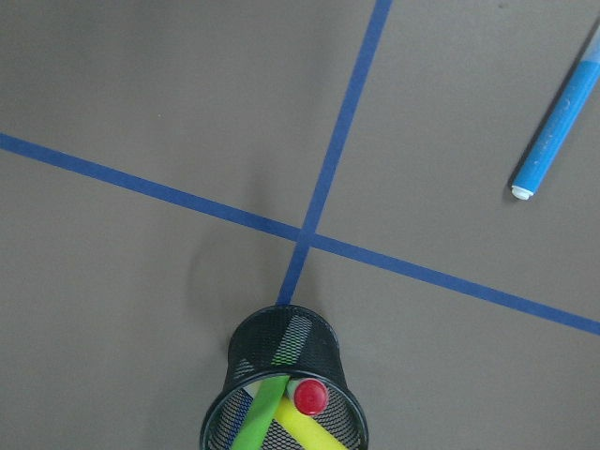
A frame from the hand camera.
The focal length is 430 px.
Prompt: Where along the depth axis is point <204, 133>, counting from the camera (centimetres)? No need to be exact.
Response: 29 cm

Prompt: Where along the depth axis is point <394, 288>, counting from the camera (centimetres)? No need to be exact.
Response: 32 cm

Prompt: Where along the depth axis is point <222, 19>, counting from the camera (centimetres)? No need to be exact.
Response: 28 cm

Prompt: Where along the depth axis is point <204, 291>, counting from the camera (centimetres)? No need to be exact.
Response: 31 cm

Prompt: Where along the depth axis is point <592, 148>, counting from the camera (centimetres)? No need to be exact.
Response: 31 cm

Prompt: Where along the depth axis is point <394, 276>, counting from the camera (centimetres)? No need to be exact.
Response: 32 cm

